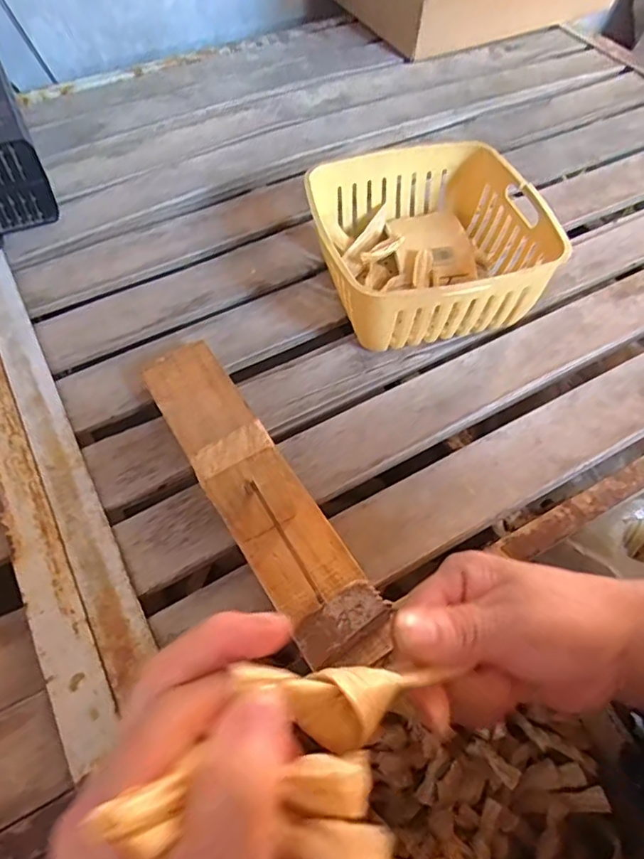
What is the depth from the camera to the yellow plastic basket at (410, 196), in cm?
48.5
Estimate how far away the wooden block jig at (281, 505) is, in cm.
35.5
